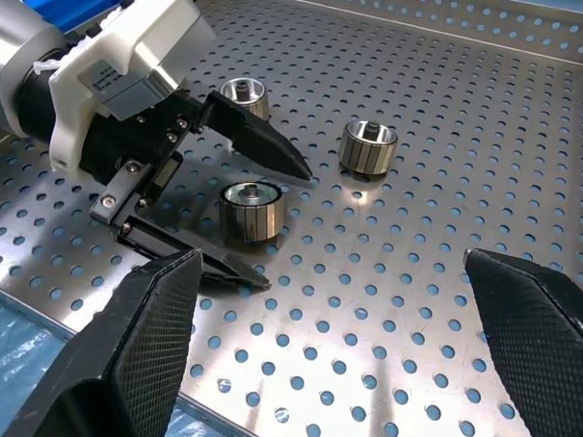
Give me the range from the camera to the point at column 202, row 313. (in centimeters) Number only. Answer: 19.5
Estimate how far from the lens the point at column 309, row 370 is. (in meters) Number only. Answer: 0.180
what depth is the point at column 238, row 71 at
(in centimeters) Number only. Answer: 32.9
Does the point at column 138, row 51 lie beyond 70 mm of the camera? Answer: yep
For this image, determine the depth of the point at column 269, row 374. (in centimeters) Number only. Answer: 17.8
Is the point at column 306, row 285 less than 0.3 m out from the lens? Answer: yep
